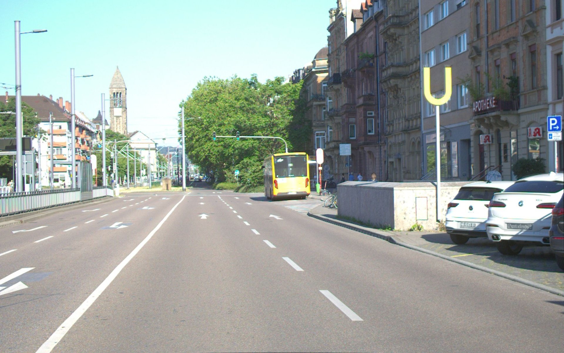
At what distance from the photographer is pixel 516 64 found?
53308 mm

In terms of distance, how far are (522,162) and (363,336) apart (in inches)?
1764

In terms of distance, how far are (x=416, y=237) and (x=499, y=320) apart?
13972 mm

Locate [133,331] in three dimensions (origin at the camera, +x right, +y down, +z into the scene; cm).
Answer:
(-146, 155, 996)

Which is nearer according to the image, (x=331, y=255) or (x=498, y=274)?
(x=498, y=274)

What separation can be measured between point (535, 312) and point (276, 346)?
388cm

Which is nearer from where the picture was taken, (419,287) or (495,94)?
(419,287)

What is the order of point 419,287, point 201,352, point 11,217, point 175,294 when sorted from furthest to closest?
point 11,217 → point 419,287 → point 175,294 → point 201,352

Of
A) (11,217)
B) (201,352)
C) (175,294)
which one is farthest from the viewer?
(11,217)

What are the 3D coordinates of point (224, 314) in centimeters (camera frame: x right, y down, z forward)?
(-62, 157, 1122)

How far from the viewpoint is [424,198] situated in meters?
27.5

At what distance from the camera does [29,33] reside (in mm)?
46401

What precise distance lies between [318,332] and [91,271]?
311 inches

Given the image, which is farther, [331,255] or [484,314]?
[331,255]

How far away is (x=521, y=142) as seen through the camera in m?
53.0

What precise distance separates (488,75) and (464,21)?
19.7 ft

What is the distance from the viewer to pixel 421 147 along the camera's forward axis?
255ft

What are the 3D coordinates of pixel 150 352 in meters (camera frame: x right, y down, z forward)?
(-1.13, 1.56, 8.78)

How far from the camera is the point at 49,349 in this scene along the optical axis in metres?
8.95

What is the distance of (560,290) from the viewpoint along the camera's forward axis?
544 inches

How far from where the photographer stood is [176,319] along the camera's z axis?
10.8m

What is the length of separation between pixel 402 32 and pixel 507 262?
207 ft

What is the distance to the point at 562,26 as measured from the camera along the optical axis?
4642cm
